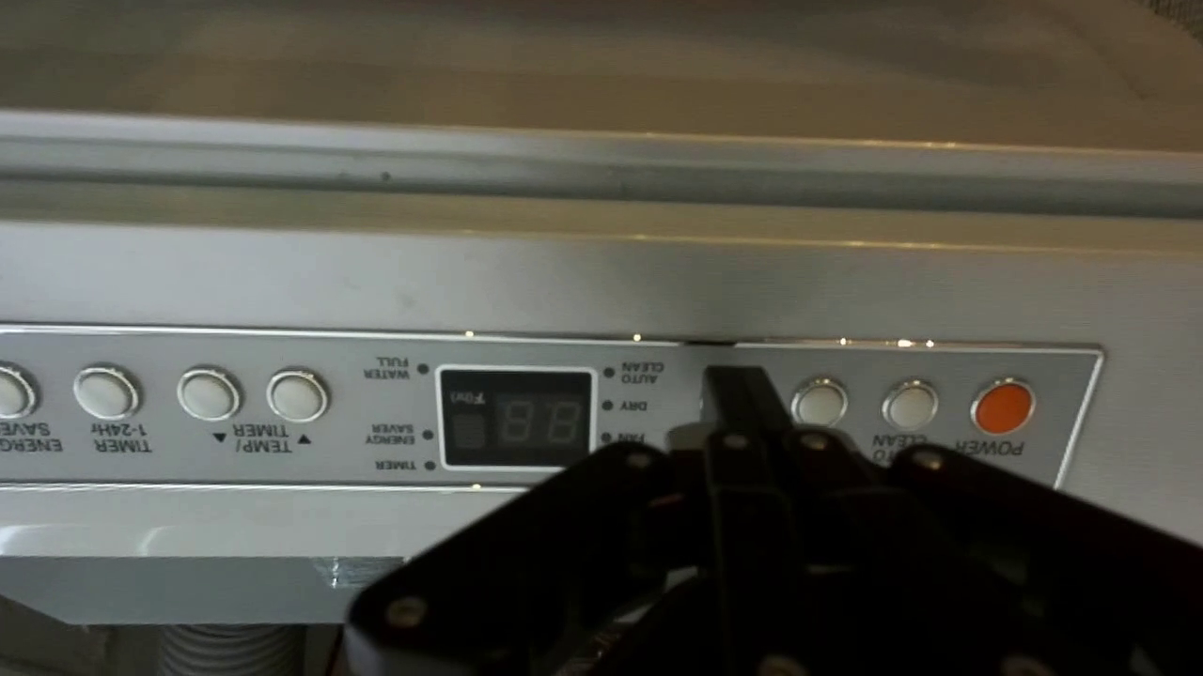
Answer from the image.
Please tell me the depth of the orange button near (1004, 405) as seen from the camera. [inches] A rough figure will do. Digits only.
8

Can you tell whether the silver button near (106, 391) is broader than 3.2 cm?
No.

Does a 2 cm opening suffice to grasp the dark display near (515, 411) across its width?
No.

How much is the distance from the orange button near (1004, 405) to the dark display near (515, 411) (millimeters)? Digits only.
135

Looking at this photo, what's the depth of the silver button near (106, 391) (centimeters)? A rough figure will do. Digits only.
18

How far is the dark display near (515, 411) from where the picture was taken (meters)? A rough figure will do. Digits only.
0.19

